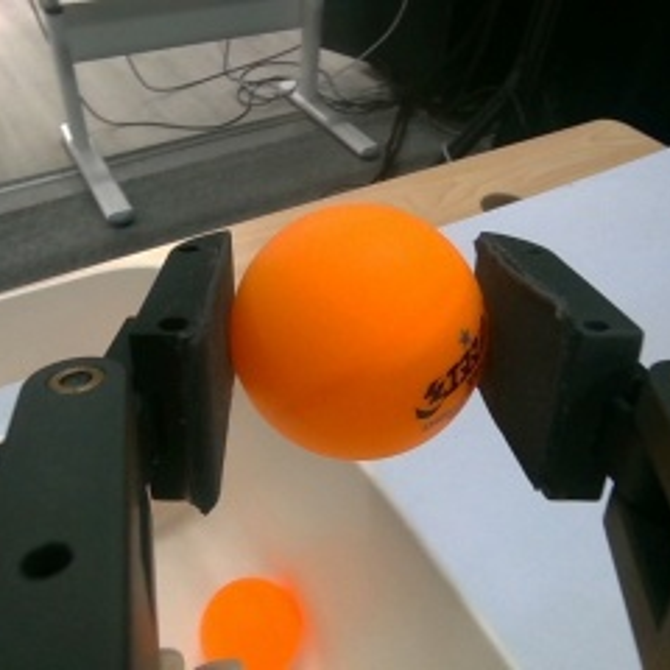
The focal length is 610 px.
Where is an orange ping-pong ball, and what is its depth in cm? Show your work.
Location: (252, 621)
Edge pixels: (202, 623), (302, 623)
Size in the image = 302 − 202 = 100 px
Actual size ≈ 4.1 cm
Depth = focal length × actual size / size in the image = 610 × 4.1 / 100 = 25.0 cm
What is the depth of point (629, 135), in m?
0.67
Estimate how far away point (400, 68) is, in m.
1.96
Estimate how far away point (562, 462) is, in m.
0.09
